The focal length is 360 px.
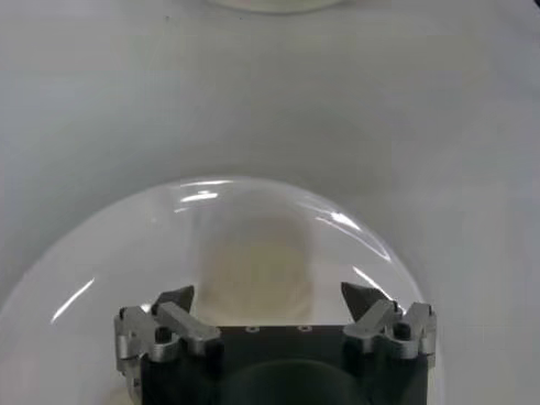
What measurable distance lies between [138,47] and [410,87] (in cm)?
20.5

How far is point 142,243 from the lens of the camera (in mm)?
231

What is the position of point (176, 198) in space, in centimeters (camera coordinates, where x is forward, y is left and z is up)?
(22.9, 6.0, 0.2)

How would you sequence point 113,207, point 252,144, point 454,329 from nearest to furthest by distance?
point 113,207, point 252,144, point 454,329

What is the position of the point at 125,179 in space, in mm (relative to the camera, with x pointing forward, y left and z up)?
(243, 98, 15)

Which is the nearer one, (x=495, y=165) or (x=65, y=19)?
(x=65, y=19)

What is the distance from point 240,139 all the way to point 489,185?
0.21m

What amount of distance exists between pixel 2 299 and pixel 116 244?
8.5 centimetres

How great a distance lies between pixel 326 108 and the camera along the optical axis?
27.3 centimetres

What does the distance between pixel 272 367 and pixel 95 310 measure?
5.97 inches

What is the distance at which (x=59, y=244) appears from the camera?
214 mm

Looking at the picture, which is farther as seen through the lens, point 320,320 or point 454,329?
point 454,329

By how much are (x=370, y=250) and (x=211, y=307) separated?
12.0 cm

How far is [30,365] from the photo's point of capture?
0.22 metres

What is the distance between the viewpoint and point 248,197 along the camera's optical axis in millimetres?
241

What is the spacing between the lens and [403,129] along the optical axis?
286 mm

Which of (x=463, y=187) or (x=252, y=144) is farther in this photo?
(x=463, y=187)

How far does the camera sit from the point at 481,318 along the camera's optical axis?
300mm

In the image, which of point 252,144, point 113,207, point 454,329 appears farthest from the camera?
point 454,329

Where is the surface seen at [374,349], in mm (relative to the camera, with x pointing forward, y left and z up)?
(150, -43, -61)

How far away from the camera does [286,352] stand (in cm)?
14.6

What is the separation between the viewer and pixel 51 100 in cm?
23.3

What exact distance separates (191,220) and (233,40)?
132mm
